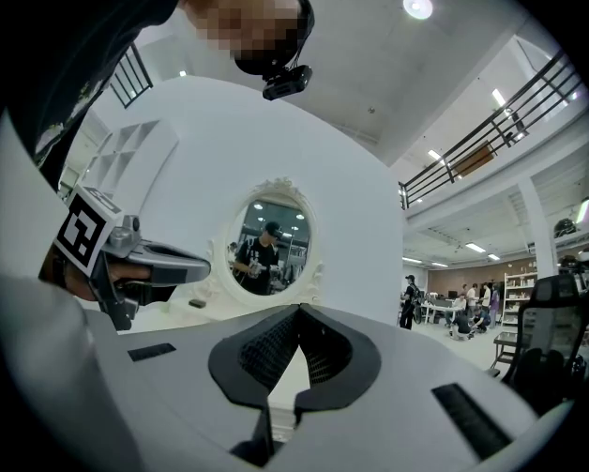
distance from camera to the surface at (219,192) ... 29 inches
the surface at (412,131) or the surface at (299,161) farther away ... the surface at (412,131)
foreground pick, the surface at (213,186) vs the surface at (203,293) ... the surface at (203,293)
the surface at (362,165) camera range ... 37 inches
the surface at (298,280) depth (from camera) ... 27 inches
